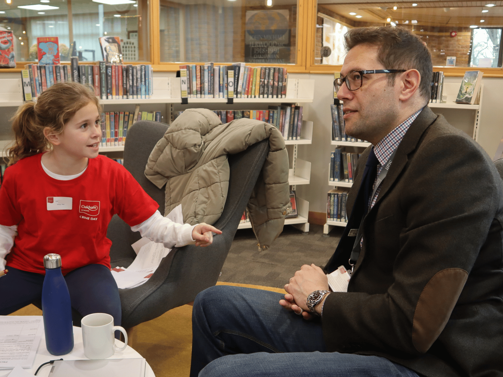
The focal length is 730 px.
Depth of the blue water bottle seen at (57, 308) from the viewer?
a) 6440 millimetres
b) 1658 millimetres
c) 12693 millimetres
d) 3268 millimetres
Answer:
b
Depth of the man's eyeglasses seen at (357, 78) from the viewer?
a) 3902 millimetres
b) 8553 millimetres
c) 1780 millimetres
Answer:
c
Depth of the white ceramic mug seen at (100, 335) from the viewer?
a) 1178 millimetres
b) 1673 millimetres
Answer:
b
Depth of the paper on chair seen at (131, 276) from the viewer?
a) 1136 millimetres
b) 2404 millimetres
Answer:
b
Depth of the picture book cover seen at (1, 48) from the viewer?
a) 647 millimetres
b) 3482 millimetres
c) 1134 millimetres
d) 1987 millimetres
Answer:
b
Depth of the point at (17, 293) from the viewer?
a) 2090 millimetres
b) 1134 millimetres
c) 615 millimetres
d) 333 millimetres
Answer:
a
